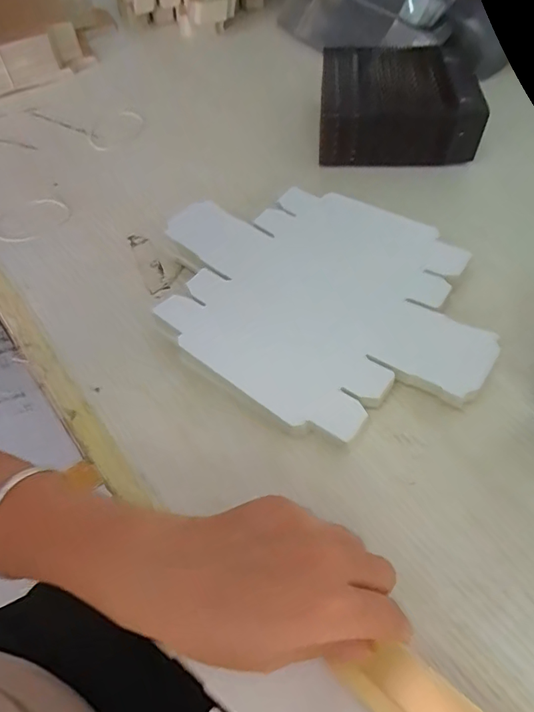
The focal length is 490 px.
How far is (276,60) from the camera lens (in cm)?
64.3

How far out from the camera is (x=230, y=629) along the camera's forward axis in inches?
7.81

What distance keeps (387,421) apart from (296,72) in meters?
0.529

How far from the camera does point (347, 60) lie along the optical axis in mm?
432

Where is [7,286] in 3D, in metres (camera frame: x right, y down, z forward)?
(-0.208, -0.056, 0.393)

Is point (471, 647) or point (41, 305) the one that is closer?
point (471, 647)

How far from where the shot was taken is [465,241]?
36.6 centimetres

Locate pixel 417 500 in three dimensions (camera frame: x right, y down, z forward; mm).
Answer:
(89, 85, 288)

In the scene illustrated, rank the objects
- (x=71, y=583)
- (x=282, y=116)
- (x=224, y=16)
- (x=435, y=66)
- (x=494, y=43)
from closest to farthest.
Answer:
(x=71, y=583) → (x=435, y=66) → (x=494, y=43) → (x=224, y=16) → (x=282, y=116)

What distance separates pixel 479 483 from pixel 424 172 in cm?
27.5

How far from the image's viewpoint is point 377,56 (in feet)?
1.449

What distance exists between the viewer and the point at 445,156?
0.429 meters

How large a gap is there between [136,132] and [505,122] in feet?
1.183

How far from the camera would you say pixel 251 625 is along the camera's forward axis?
0.649 feet

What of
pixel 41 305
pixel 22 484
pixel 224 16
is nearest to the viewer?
pixel 22 484

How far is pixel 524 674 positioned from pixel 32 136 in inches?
24.77

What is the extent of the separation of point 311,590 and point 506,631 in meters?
0.121

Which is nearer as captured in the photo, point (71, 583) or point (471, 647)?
point (71, 583)

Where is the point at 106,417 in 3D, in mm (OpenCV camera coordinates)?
(-107, 41, 324)

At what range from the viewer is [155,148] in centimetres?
54.5

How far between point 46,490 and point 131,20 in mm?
574

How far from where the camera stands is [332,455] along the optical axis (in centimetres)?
29.7
